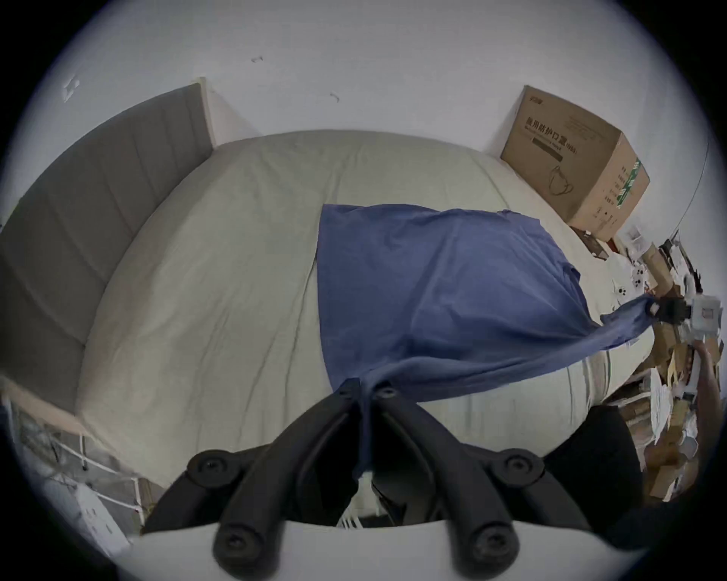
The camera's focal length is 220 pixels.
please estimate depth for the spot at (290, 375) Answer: Its depth is about 236 mm.
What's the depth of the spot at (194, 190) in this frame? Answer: Its depth is about 472 mm.
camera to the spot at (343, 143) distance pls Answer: Its depth is about 675 mm.
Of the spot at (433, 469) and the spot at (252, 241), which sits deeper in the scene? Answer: Farther: the spot at (252, 241)
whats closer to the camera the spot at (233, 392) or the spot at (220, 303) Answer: The spot at (233, 392) is the nearer one.
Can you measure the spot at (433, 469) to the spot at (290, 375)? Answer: About 222 mm, straight-line.
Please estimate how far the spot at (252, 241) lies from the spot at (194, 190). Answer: Roughly 392 mm in a straight line.
